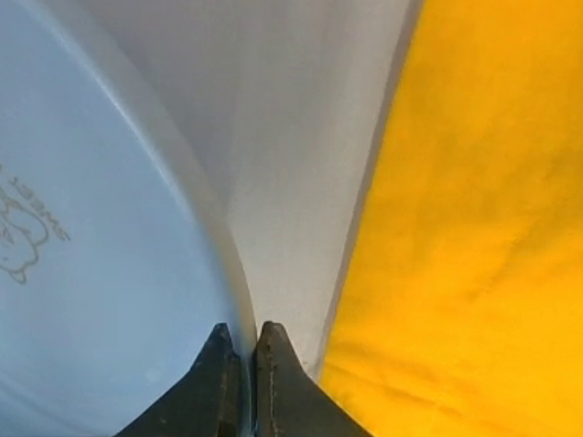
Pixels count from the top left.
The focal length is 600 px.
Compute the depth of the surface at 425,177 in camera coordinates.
Looks like 169mm.

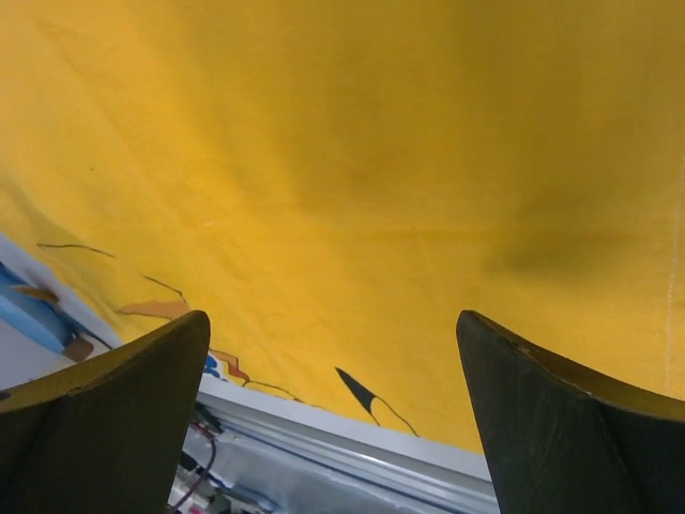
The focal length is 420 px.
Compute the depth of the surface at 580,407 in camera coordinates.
Looks like 75mm.

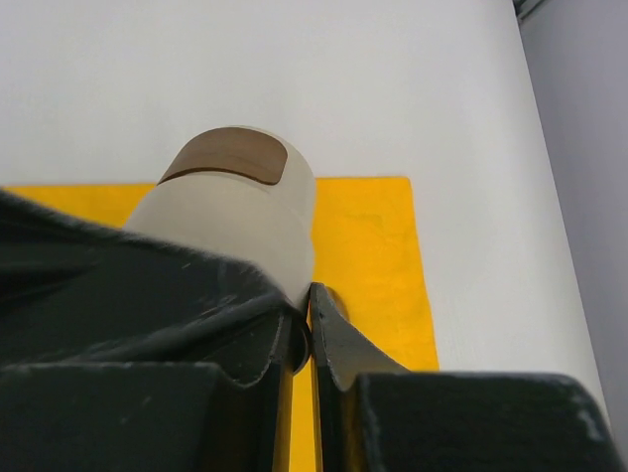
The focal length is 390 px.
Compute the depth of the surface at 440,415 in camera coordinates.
Looks like 31mm.

